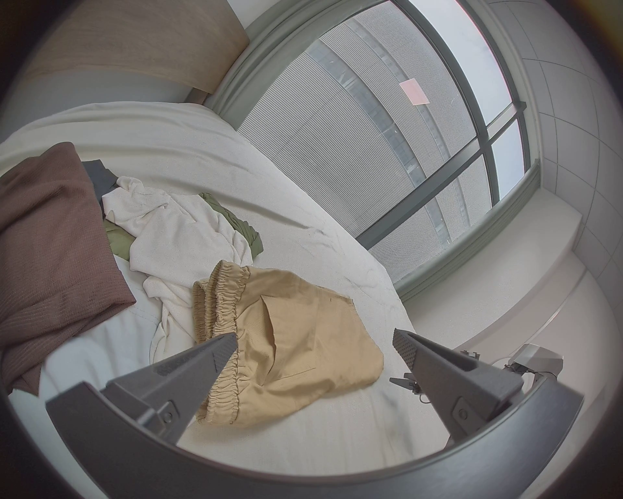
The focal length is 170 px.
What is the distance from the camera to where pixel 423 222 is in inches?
53.10

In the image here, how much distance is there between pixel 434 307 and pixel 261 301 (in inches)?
82.55

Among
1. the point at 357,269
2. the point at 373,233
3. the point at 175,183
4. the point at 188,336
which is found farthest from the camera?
the point at 373,233

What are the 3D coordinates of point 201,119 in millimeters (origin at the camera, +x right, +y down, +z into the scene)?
(-478, -566, 533)

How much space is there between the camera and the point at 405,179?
122.2 cm

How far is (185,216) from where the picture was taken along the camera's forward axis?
0.21 m

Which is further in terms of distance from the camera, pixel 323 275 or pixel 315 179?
pixel 315 179

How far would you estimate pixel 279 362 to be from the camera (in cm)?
17.5

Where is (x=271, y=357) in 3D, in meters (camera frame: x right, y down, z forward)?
(-0.045, 0.124, 0.170)

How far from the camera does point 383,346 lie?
1.665ft

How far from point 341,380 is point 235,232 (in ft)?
1.07

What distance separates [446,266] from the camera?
1.53 m

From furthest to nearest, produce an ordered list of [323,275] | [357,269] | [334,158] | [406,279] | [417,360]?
[406,279]
[334,158]
[357,269]
[323,275]
[417,360]

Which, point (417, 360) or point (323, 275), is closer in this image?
point (417, 360)

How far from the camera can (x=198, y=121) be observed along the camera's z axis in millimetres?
509

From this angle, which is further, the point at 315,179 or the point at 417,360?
the point at 315,179

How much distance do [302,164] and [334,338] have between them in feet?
3.59

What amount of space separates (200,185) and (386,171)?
1296 millimetres

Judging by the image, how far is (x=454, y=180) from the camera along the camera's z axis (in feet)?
3.70

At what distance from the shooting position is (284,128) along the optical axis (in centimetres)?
94.7

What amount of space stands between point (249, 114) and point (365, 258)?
1257 millimetres

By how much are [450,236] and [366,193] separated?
3.578ft

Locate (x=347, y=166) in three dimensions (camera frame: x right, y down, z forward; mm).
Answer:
(270, -611, 1137)
